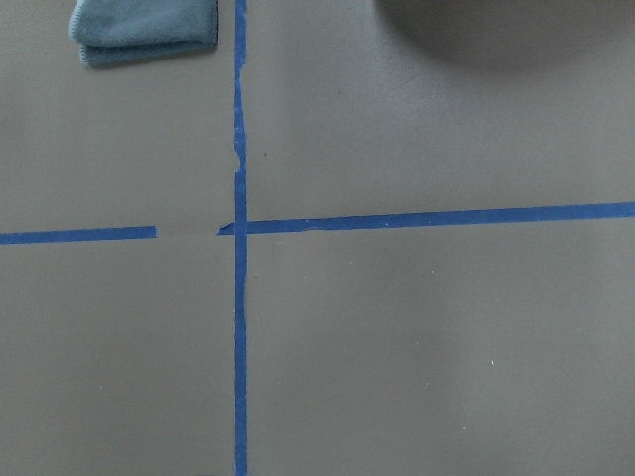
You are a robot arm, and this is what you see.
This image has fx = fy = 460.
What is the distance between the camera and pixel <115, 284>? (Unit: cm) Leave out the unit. 37.5
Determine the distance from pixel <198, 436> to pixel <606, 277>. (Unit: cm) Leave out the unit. 31.6
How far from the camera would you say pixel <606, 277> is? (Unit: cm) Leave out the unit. 30.8
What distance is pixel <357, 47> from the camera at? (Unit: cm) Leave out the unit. 35.3
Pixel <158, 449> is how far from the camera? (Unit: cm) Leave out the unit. 35.7
